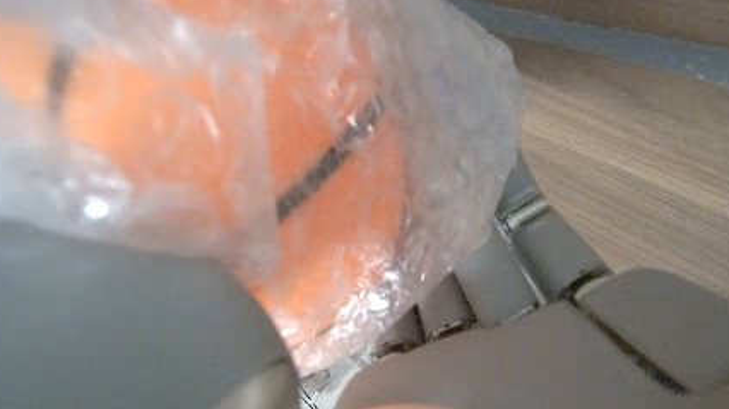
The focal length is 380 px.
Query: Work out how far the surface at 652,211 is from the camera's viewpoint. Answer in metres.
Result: 0.264 m
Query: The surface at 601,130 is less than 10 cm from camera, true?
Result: No
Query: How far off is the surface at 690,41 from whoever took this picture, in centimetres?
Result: 17.6 cm
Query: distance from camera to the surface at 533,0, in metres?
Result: 0.231 m
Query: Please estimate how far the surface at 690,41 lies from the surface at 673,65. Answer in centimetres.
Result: 1.4 cm
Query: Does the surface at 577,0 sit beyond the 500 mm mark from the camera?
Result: No
